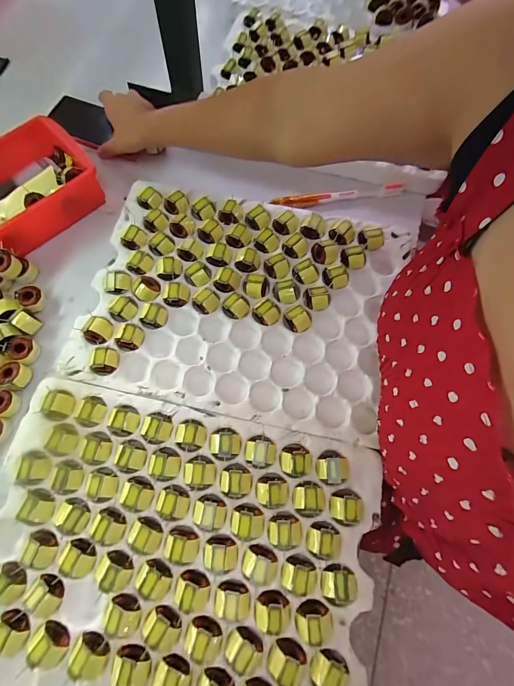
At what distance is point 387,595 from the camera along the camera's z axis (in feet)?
3.09

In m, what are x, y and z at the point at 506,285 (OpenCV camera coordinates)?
(0.154, -0.036, 0.203)

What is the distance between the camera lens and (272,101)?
320 mm

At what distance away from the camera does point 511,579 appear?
0.620 feet

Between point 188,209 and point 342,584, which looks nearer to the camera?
point 342,584

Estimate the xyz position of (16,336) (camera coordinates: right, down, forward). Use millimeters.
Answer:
(-290, -9, 369)

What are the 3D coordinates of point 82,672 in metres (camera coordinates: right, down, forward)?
(-0.148, 0.277, 0.266)

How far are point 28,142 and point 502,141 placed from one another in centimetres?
53.6

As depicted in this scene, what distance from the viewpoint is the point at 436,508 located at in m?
0.24

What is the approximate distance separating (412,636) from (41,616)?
1068 millimetres

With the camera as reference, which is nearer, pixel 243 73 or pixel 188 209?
pixel 188 209

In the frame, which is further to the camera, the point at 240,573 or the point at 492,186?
the point at 240,573

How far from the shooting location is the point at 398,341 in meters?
0.29

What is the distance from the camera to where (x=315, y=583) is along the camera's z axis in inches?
11.95

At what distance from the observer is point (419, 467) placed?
24.7 centimetres

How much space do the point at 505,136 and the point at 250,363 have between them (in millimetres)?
284

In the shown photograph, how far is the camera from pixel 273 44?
19.86 inches

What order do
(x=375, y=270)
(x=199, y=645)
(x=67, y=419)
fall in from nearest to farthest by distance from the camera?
1. (x=199, y=645)
2. (x=67, y=419)
3. (x=375, y=270)

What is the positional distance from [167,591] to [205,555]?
1.84 inches

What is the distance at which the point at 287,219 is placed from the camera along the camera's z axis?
0.42 meters

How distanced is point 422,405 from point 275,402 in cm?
16.0

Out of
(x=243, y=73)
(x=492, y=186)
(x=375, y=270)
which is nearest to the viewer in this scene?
(x=492, y=186)

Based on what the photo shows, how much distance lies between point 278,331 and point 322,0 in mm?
633
